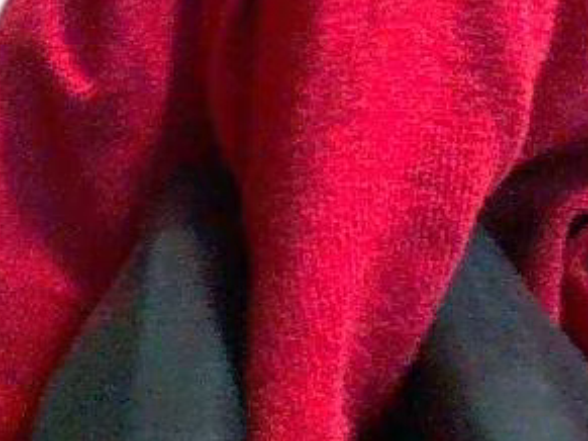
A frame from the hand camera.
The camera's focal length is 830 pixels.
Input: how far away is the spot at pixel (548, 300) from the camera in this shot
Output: Roughly 3.4 in
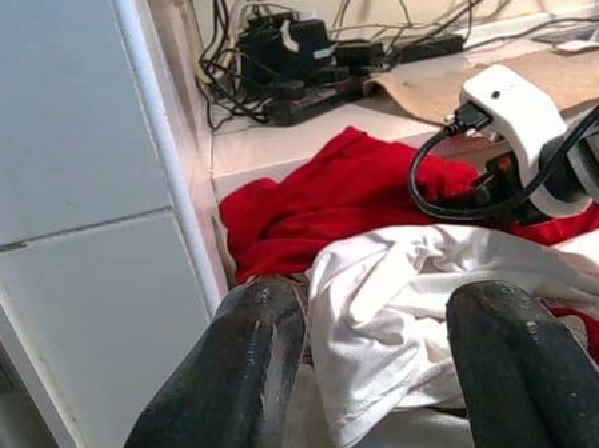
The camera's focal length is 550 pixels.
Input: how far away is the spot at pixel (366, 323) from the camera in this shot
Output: Roughly 11.5 in
